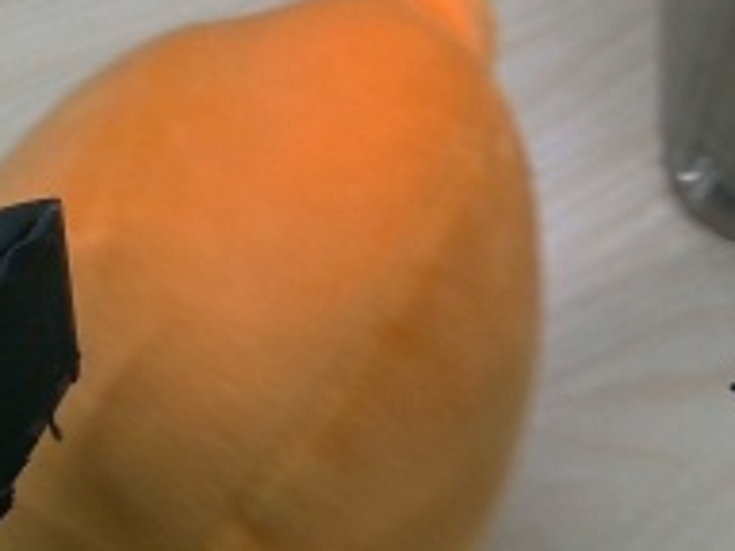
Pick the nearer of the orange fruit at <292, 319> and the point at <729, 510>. Closer: the orange fruit at <292, 319>
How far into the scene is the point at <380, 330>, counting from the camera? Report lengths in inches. Roughly 4.5 inches.
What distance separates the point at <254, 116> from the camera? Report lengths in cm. 12.0 centimetres, roughly.
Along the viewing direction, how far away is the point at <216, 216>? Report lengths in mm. Estimated at 107 millimetres.
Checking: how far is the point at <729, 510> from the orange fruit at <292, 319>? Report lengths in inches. 5.8 inches
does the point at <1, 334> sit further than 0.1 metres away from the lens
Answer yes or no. no
